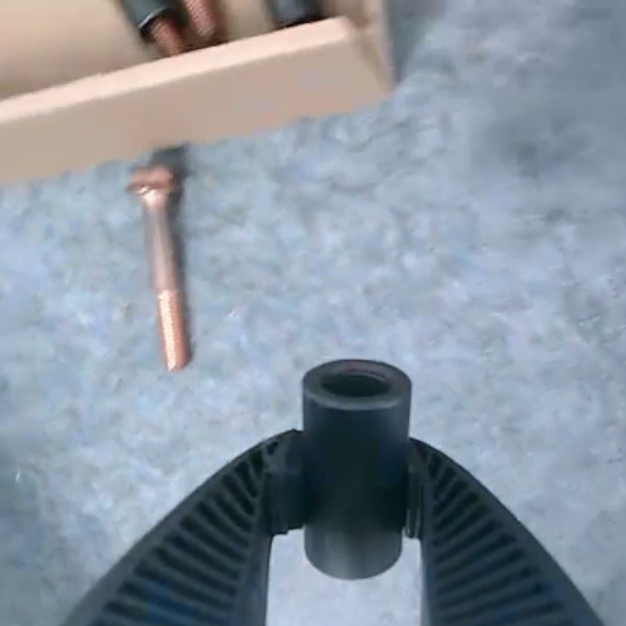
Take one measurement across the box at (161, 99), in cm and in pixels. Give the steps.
Physical size ≈ 14.8 cm
Opposite edges: (2, 99), (382, 99)
Size in pixels = 382 - 2 = 380 px
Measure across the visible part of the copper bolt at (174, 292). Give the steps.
Physical size ≈ 7.3 cm
Opposite edges: (149, 166), (188, 362)
Size in pixels = √((188 - 149)² + (362 - 166)²) = 200 px
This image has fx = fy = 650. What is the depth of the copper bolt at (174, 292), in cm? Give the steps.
Depth = focal length · physical size / size in pixels = 650 · 7.3 / 200 = 23.7 cm
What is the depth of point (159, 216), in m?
0.244
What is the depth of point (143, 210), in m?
0.248
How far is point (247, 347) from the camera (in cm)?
25.2
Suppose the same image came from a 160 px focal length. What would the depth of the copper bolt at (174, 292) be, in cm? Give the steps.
Depth = focal length · physical size / size in pixels = 160 · 7.3 / 200 = 5.8 cm
